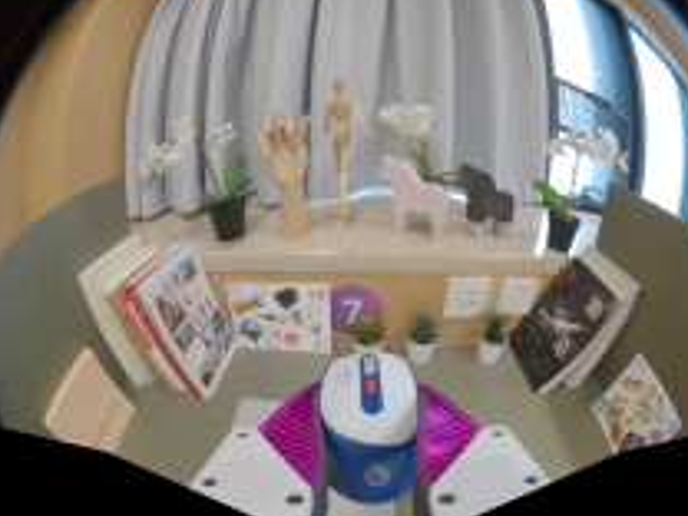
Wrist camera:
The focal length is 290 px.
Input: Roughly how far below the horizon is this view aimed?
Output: 25 degrees.
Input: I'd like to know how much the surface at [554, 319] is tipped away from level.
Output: 64 degrees.
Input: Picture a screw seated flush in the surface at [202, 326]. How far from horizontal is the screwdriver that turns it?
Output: 14 degrees.
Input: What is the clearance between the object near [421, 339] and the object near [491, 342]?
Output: 94 mm.
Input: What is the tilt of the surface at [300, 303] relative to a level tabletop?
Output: 81 degrees.
